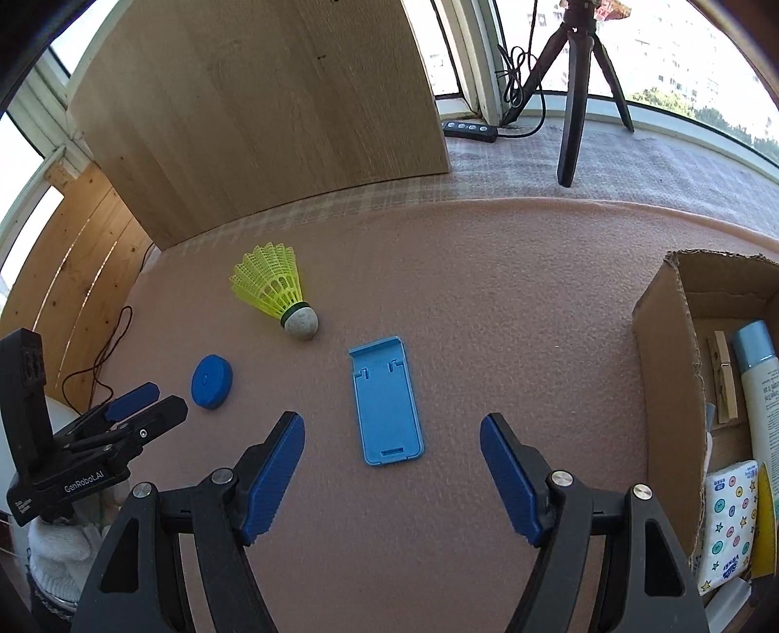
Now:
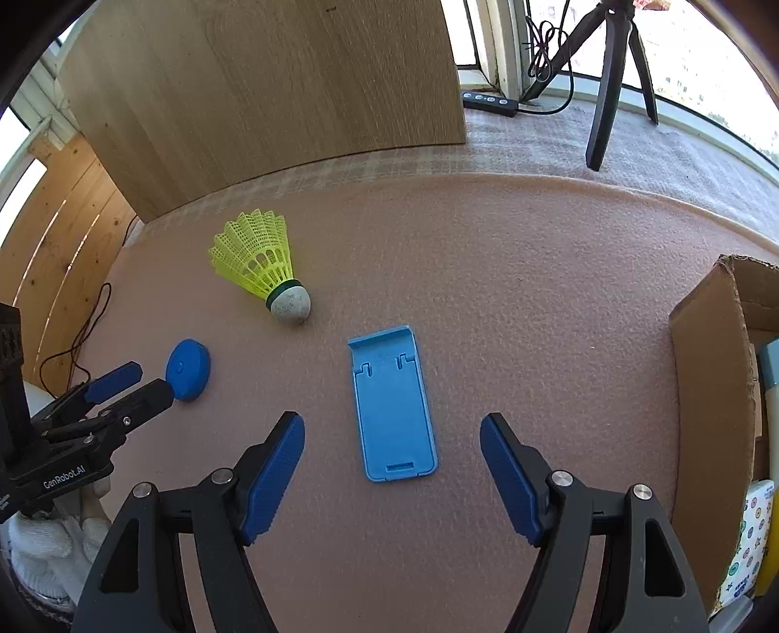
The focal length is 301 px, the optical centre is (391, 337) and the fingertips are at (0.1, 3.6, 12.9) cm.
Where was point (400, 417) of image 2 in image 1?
[392, 410]
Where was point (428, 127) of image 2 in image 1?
[414, 160]
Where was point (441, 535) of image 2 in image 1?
[429, 511]
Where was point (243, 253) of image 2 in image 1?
[259, 280]
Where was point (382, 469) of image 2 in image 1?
[378, 454]
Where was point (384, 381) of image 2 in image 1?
[379, 383]
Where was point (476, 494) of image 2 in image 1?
[457, 474]
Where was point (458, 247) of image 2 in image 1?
[440, 267]
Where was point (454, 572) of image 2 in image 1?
[442, 545]
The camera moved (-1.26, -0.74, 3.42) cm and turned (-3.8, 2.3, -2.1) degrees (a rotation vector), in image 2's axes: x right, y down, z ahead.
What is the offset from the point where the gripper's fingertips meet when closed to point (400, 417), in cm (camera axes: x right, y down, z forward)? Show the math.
In image 1: (392, 410)
Lens distortion: small
Without the rotation = (392, 410) rotated by (3.8, -2.3, 2.1) degrees = (378, 389)
Parallax in y = 389 - 417 = -28 px
Pixels from centre = 389 - 337 = 52 px
Depth = (focal length × move down - pixels from centre × move ahead) / parallax = (301 × (-0.74) - 52 × 3.42) / (-28) = (-222.74 - 177.84) / (-28) = -400.58 / (-28) = 14.3 cm
Right of the camera = (x - centre x) × depth / focal length = (400 - 391) × 14.3 / 301 = 0.4 cm
Down from the camera = (y - centre y) × depth / focal length = (417 - 337) × 14.3 / 301 = 3.8 cm
From the fingertips = (right, down, depth) - fingertips = (0.4, 3.8, 14.3) - (0.1, 3.6, 12.9) = (0.3, 0.2, 1.4) cm
Between the fingers? maybe
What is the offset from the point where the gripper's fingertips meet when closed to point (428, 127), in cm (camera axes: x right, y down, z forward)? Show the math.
In image 1: (414, 160)
Lens distortion: too large to triangulate
Depth by eye ≈ 21.4 cm
Right of the camera ≈ 3.2 cm
Down from the camera ≈ -18.3 cm
From the fingertips = (right, down, depth) - fingertips = (3.2, -18.3, 21.4) - (0.1, 3.6, 12.9) = (3.1, -21.9, 8.5) cm
Between the fingers? no
